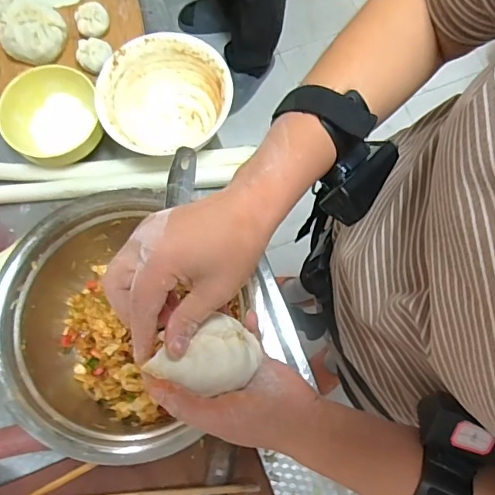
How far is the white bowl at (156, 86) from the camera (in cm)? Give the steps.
Edges: (94, 92), (234, 92)
Real span ≈ 16.2 cm
Span in pixels = 234 - 94 = 140 px
Focal length ≈ 470 px
Depth = focal length * real span / span in pixels = 470 * 16.2 / 140 = 54.4 cm
